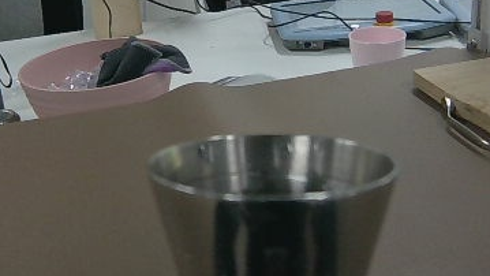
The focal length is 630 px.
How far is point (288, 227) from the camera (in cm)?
9.9
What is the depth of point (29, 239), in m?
0.441
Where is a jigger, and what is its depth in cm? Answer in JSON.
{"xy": [270, 219], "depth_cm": 9.9}
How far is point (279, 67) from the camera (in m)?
1.016
